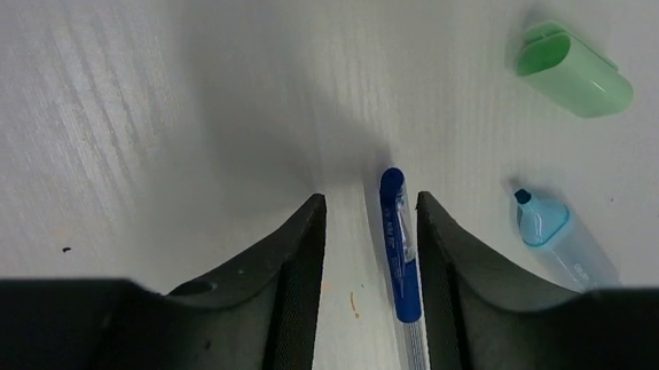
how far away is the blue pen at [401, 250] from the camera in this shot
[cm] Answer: About 16.5 cm.
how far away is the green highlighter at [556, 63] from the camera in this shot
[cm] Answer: About 14.7 cm.
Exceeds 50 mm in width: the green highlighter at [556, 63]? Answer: No.
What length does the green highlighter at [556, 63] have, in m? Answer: About 0.044 m.
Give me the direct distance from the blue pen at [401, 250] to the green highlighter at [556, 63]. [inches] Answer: About 3.3 in.
